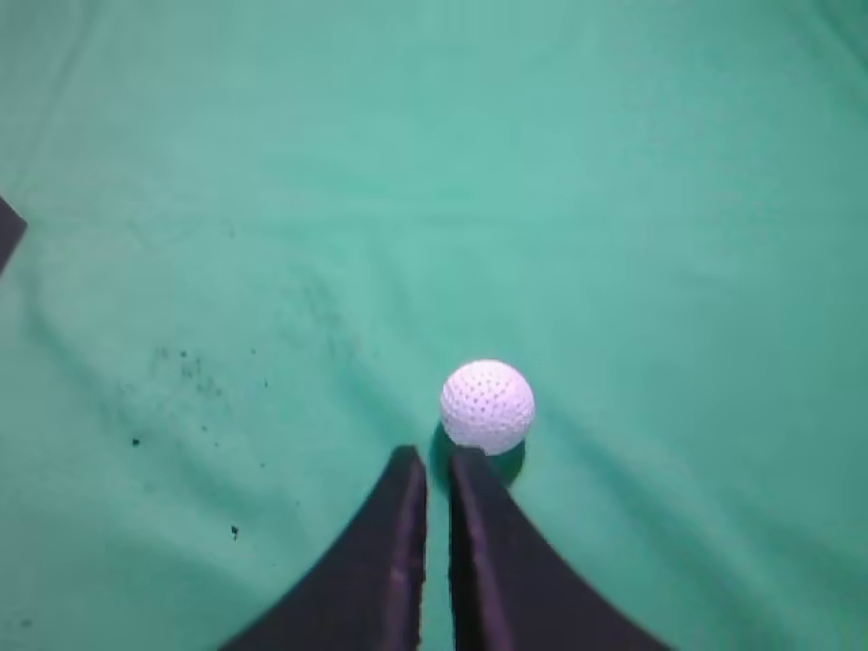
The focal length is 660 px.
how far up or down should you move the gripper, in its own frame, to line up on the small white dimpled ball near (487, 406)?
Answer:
down: 7.7 cm
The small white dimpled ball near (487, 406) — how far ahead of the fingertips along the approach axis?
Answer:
12.7 cm
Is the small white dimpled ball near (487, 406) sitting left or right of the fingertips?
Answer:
right
